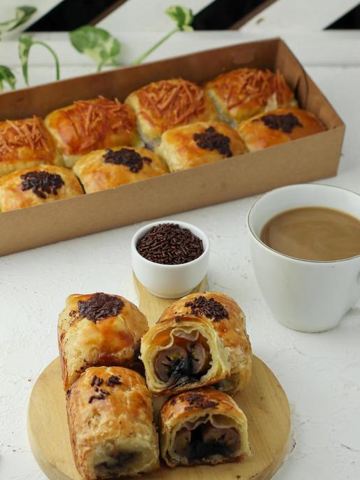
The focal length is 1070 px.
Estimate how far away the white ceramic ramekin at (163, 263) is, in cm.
74.5
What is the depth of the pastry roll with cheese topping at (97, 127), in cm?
89.2
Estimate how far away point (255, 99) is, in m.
0.933
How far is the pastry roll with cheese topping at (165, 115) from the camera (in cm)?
91.2
